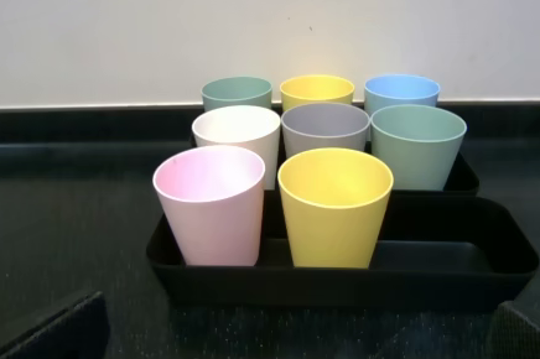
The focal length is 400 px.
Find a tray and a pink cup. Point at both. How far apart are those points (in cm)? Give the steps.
Tray: pixel (348, 286), depth ≈ 26.2 cm
Pink cup: pixel (209, 204), depth ≈ 24.2 cm
Offset across the image ≈ 10.2 cm
Depth offset = 26.2 - 24.2 = 2.0 cm
Total distance = √(offset across the image² + depth offset²) = √(10.2² + 2.0²) = 10.4 cm
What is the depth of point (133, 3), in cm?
44.0
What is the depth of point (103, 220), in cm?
38.3
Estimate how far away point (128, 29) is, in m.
0.455
